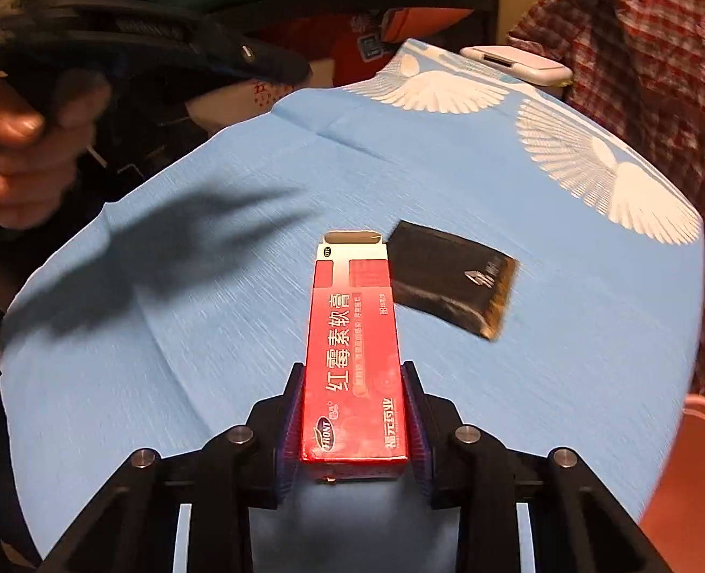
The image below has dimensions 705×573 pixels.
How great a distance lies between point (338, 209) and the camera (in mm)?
232

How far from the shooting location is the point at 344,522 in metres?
0.107

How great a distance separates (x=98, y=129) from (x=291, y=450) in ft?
1.854

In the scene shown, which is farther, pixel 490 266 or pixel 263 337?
pixel 490 266

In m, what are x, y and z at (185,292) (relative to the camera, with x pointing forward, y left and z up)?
(0.189, 0.104, -0.003)

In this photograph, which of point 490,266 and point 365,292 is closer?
point 365,292

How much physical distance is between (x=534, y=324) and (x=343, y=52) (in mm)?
571

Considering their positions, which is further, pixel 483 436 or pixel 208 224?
pixel 208 224

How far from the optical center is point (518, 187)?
25.1 centimetres

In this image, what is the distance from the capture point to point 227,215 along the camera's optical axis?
235 millimetres

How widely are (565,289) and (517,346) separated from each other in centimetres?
6.4

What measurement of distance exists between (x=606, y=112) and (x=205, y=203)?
31.26 inches

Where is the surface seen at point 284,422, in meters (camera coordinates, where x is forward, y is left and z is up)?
(0.082, 0.018, -0.036)

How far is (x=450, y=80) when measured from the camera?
37.9 centimetres

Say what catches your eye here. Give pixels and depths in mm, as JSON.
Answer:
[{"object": "flat black foil packet", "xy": [453, 280], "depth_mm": 185}, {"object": "blue tablecloth", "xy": [164, 360], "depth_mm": 158}]

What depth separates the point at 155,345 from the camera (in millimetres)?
164

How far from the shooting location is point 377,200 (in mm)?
237

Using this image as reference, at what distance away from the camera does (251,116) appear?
1.445 ft
